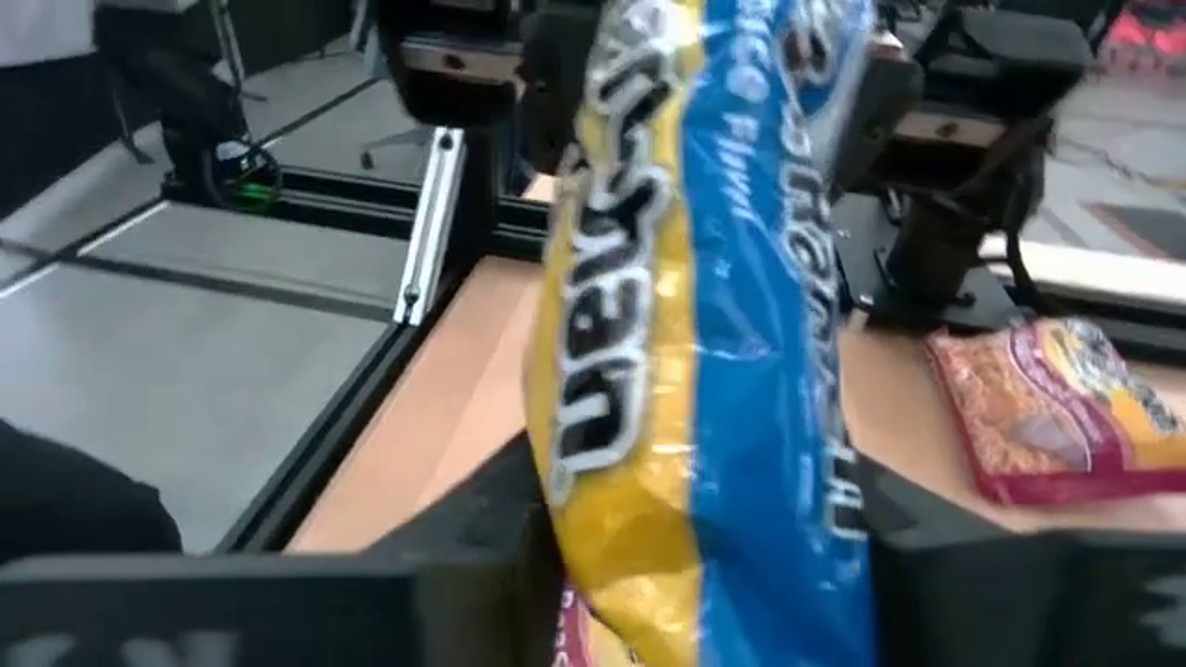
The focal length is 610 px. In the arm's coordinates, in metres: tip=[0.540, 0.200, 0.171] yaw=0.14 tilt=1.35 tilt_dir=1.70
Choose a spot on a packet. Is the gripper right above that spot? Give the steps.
Packet: at (1072, 434)
Spot straight below the gripper: (651, 433)
Error right in the picture ≈ 0.257 m
Error up in the picture ≈ 0.158 m
Picture right, in the arm's axes = (cos(yaw), sin(yaw)) = (cos(0.14), sin(0.14)) = (0.990, 0.140)
Picture up, in the arm's axes = (-sin(yaw), cos(yaw)) = (-0.140, 0.990)
Move = error right × picture right + error up × picture up = 0.257 × (0.990, 0.140) + 0.158 × (-0.140, 0.990) = (0.232, 0.192) m
Goal = tip + move = (0.540, 0.200) + (0.232, 0.192) = (0.772, 0.392) m
Distance to move = √(0.232² + 0.192²) = 0.301 m
Lined up (within 0.02 m)? 0.301 ≥ 0.02, so no
